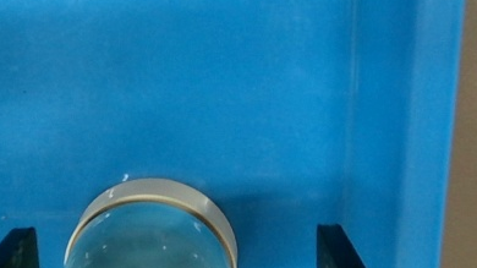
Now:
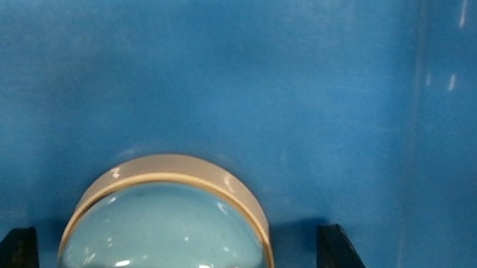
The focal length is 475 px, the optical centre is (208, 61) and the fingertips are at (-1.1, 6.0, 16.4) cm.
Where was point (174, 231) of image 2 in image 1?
[154, 241]
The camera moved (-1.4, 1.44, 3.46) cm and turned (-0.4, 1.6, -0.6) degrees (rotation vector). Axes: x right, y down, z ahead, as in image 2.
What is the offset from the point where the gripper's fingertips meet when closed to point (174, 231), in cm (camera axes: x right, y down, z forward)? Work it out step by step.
Match in image 1: (154, 241)
Lens distortion: small
With the camera's turn undone = (154, 241) rotated by (0.4, -1.6, 0.6) degrees = (139, 237)
Disparity in x = 139 - 174 = -35 px
Pixels from centre = 139 - 208 = -69 px
Depth = (focal length × move right - pixels from centre × move ahead) / disparity = (475 × (-1.4) - (-69) × 3.46) / (-35) = (-665 - (-238.74)) / (-35) = -426.26 / (-35) = 12.2 cm
Right of the camera = (x - centre x) × depth / focal length = (174 - 208) × 12.2 / 475 = -0.9 cm
Down from the camera = (y - centre y) × depth / focal length = (231 - 61) × 12.2 / 475 = 4.4 cm
From the fingertips = (right, down, depth) - fingertips = (-0.9, 4.4, 12.2) - (-1.1, 6.0, 16.4) = (0.2, -1.6, -4.2) cm
Between the fingers? no
